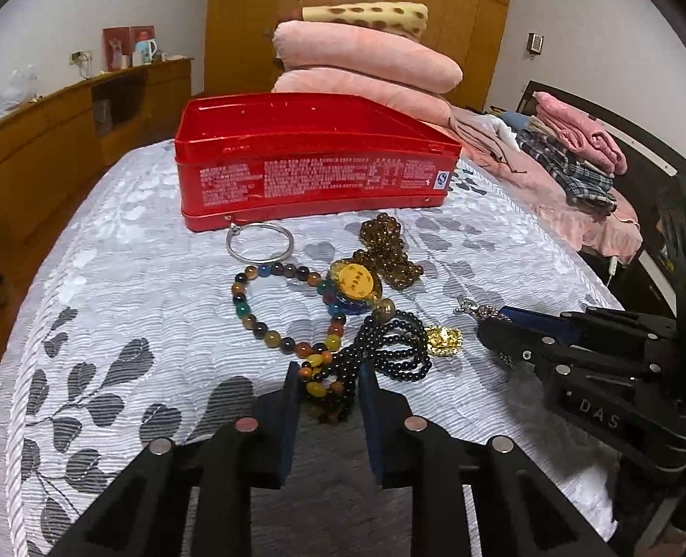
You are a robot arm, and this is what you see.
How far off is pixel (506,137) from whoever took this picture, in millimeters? Estimated at 958 millimeters.
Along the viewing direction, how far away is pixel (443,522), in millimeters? It's roughly 40 millimeters from the lens.
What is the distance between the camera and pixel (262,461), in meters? Close to 0.063 meters.
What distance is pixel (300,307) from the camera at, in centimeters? It's 15.5 centimeters away.
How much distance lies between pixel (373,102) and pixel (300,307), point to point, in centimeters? It's about 33.3 centimeters.
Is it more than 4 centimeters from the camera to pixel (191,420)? Yes
